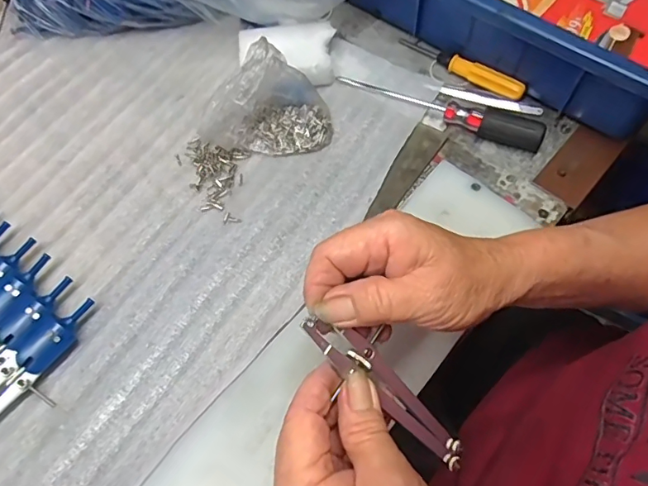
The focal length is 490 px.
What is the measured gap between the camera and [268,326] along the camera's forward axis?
1.098 feet

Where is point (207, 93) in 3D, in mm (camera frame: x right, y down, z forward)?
(-102, -131, 430)

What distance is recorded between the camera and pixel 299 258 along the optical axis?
1.175 feet

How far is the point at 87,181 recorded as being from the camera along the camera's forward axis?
39.4cm

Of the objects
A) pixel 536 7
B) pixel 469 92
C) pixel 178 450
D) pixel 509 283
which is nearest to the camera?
pixel 509 283

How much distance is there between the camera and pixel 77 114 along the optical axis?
0.425m

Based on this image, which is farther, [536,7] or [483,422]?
[536,7]

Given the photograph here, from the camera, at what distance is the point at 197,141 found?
0.409 metres

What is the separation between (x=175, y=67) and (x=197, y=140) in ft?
0.308

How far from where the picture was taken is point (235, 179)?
1.288 feet

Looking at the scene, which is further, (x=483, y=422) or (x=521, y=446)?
(x=483, y=422)

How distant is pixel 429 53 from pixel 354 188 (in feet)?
0.542

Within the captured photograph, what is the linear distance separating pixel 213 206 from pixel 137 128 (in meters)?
0.107

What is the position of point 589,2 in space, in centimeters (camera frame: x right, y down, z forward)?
(25.9, -23.4, 47.7)

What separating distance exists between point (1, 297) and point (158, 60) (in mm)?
254

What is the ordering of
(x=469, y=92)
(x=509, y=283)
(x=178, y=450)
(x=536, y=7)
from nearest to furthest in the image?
(x=509, y=283) → (x=178, y=450) → (x=469, y=92) → (x=536, y=7)

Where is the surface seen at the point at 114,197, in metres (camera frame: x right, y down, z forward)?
(-0.166, -0.036, 0.387)

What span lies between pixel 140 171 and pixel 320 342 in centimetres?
24.8

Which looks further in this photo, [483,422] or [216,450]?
[483,422]

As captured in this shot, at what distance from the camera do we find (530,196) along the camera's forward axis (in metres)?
0.382

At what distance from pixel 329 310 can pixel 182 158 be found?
234 millimetres

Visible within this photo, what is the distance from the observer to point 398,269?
0.228 m

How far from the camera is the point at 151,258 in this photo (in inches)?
14.30
